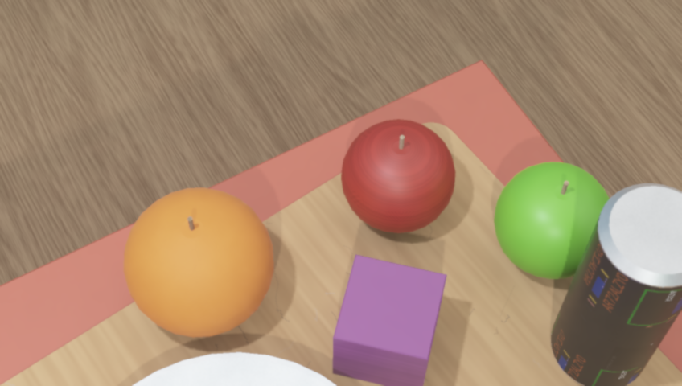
greater camera distance (the point at (409, 146), the can seen at (622, 289)) = The point at (409, 146).
nearer item, the block seen at (387, 322) vs the point at (277, 121) = The block seen at (387, 322).
the point at (28, 99) / the block seen at (387, 322) distance = 1079 mm.
3D dist the can seen at (622, 289) to the point at (12, 12) = 1292 mm.
less depth (the point at (406, 182) vs the point at (28, 99)) = The point at (406, 182).
camera range to the point at (523, 263) = 606 mm.
the point at (12, 12) range from camera = 1604 mm.
est. distance the point at (277, 121) to the point at (406, 182) = 921 mm.
